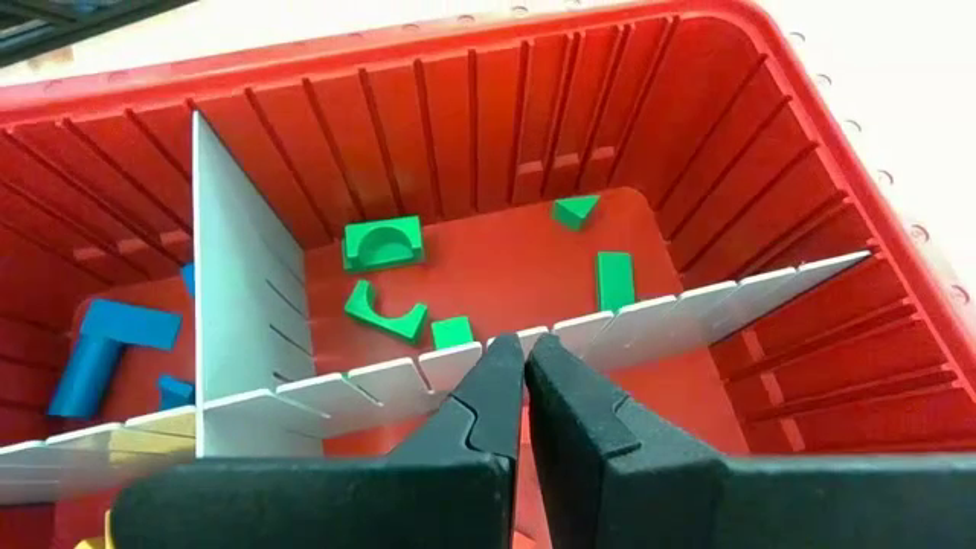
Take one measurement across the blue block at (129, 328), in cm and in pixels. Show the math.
True size ≈ 2.3 cm
Opposite edges: (126, 344), (134, 306)
Size in the image = √((134 - 126)² + (344 - 306)²) = 39 px
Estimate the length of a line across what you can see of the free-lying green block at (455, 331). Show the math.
True size ≈ 2.2 cm
Opposite edges: (434, 336), (469, 328)
Size in the image = √((469 - 434)² + (336 - 328)²) = 36 px
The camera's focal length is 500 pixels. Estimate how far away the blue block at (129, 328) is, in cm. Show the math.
Depth = focal length × true size / size in the image = 500 × 2.3 / 39 = 29.5 cm
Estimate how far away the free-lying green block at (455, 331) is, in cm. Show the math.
Depth = focal length × true size / size in the image = 500 × 2.2 / 36 = 30.6 cm
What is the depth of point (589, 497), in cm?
6.3
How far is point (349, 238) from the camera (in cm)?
31.1
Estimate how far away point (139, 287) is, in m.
0.321
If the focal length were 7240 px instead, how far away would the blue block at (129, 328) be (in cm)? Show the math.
Depth = focal length × true size / size in the image = 7240 × 2.3 / 39 = 427.0 cm
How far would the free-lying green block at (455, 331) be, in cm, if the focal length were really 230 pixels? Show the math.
Depth = focal length × true size / size in the image = 230 × 2.2 / 36 = 14.1 cm
